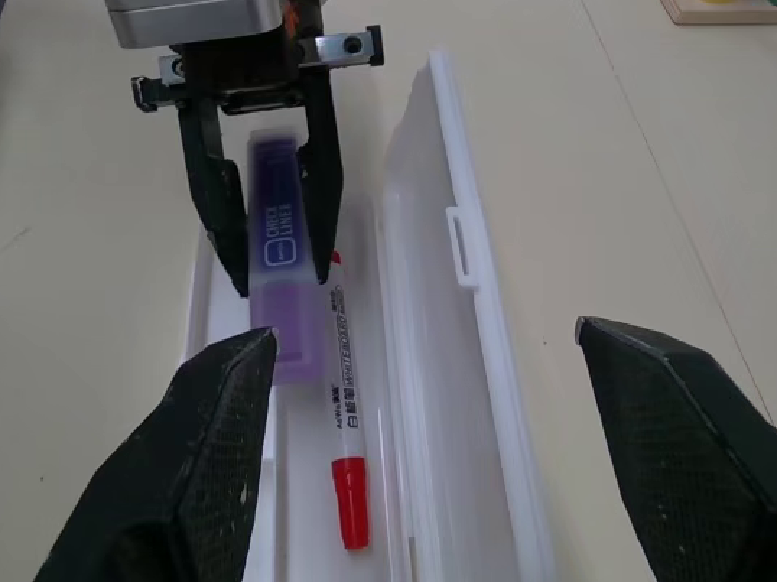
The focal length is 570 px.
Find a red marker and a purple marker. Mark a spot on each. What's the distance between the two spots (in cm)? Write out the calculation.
Red marker: at (348, 467), depth: about 22.0 cm
Purple marker: at (285, 283), depth: about 20.7 cm
Difference in the image plane: about 7.4 cm
Depth difference = 22.0 - 20.7 = 1.3 cm
Straight-line distance = sqrt(difference in the image plane^2 + depth difference^2) = sqrt(7.4^2 + 1.3^2) = 7.5 cm
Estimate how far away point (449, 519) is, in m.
0.188
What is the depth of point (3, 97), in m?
0.318
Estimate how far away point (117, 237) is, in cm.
27.6
